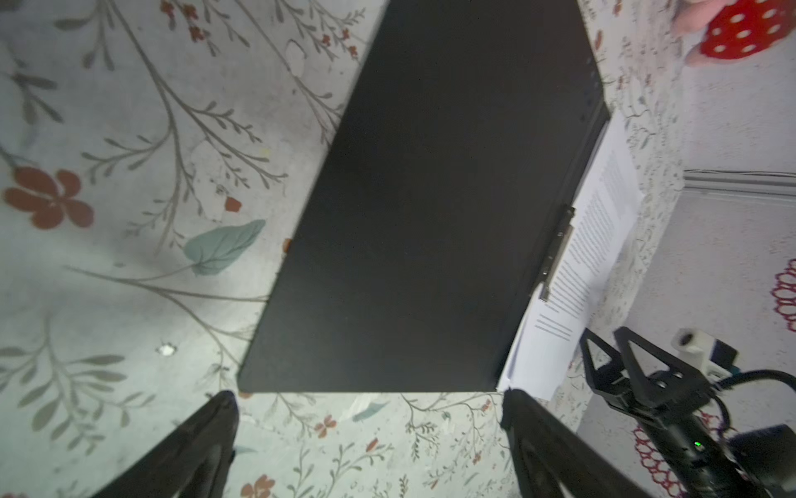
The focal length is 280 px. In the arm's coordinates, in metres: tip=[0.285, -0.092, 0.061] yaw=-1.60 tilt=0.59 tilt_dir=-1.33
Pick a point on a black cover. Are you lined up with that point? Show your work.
Black cover: pixel (476, 115)
Where the gripper would land: (304, 316)
Offset right in the image ≈ 0.124 m
Offset up in the image ≈ 0.099 m
Image right, in the arm's axes = (cos(yaw), sin(yaw)) = (cos(-1.60), sin(-1.60)) = (-0.029, -1.000)
Image up, in the arm's axes = (-sin(yaw), cos(yaw)) = (1.000, -0.029)
Move = offset right × image right + offset up × image up = 0.124 × (-0.029, -1.000) + 0.099 × (1.000, -0.029) = (0.095, -0.127) m
Target = tip + move = (0.285, -0.092) + (0.095, -0.127) = (0.380, -0.219) m
Length of the move = √(0.095² + (-0.127)²) = 0.159 m
Lined up (within 0.02 m)? 0.159 ≥ 0.02, so no
